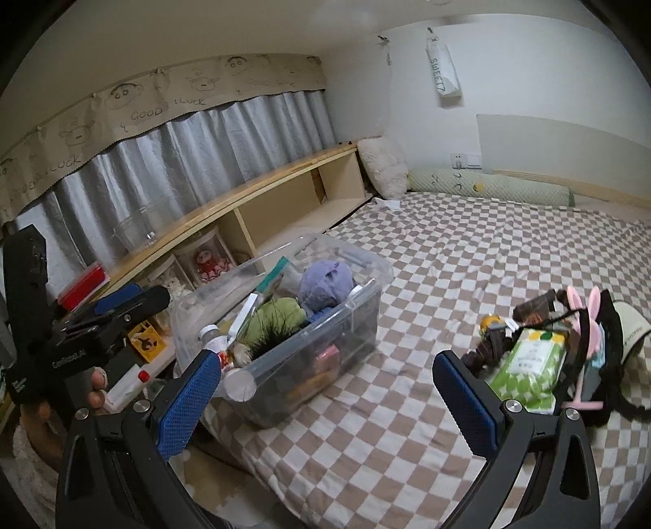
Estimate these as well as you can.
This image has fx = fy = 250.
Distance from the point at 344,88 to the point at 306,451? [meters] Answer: 1.657 m.
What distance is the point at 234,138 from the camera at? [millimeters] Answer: 940 mm.
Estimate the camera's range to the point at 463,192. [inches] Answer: 41.2 in.
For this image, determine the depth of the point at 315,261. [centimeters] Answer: 58.7 cm.
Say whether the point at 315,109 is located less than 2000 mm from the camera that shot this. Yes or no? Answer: Yes.
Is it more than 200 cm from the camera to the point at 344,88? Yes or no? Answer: No.
